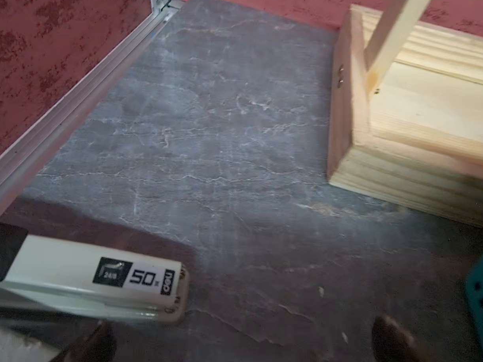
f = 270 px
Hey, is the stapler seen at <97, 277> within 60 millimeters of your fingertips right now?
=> no
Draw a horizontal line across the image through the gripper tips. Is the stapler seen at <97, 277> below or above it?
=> above
